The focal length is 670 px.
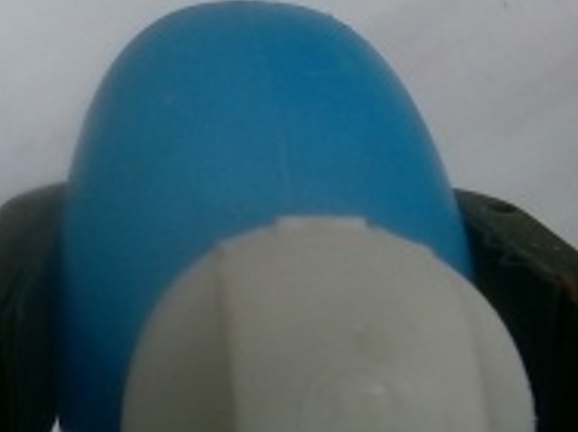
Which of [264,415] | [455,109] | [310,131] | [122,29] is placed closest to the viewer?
[264,415]

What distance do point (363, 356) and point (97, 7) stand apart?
47.6 cm

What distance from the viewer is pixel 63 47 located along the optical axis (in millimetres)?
472

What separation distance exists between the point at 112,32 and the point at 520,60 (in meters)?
0.304

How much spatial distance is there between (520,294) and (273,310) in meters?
0.040

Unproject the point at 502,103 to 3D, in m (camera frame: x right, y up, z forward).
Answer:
(0.155, 0.084, 0.522)

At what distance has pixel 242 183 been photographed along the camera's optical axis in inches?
2.95

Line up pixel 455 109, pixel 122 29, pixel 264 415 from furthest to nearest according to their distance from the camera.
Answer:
pixel 455 109, pixel 122 29, pixel 264 415

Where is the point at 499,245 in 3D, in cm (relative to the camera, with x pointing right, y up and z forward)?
(2.7, -0.4, 9.2)

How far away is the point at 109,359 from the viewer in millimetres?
75

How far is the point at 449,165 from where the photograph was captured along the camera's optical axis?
514 mm

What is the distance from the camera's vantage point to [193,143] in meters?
0.079

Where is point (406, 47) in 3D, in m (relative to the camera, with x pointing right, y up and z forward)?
(0.085, 0.126, 0.512)

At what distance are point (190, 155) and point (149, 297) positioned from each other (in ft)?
0.057

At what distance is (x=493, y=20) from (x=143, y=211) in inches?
19.66

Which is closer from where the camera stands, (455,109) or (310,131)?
(310,131)

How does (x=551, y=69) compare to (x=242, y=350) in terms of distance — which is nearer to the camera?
(x=242, y=350)

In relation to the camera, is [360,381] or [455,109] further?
[455,109]

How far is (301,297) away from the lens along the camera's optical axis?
6.0 cm

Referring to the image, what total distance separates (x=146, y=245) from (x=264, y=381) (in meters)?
0.026

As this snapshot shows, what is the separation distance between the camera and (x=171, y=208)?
7.5 cm

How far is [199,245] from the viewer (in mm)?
72

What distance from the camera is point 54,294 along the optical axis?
3.26 inches
